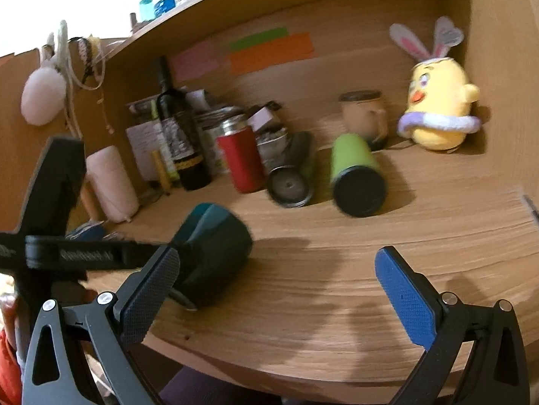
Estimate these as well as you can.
From the camera's view, to catch the dark bottle at x=182, y=136 before it topples sideways into the tan mug at x=363, y=113, put the support on its right or left side? Format: JSON
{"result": "right"}
Is it wrong to say the dark bottle at x=182, y=136 isn't to the left of the yellow plush chick at x=438, y=106? Format: JSON
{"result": "yes"}
Listing the cup at x=214, y=254 and the yellow plush chick at x=438, y=106 by position from left to right, someone accidentally reversed the order. Which ended up last, the cup at x=214, y=254 or the yellow plush chick at x=438, y=106? Format: JSON
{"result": "the cup"}
If a line-scan sensor read this frame column by column starting from the right edge, which would it capture first, the tan mug at x=363, y=113 or the cup at x=214, y=254? Format: JSON
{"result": "the tan mug"}
When painting this scene from back to front, would the dark bottle at x=182, y=136 be painted before the cup at x=214, y=254? Format: JSON
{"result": "yes"}
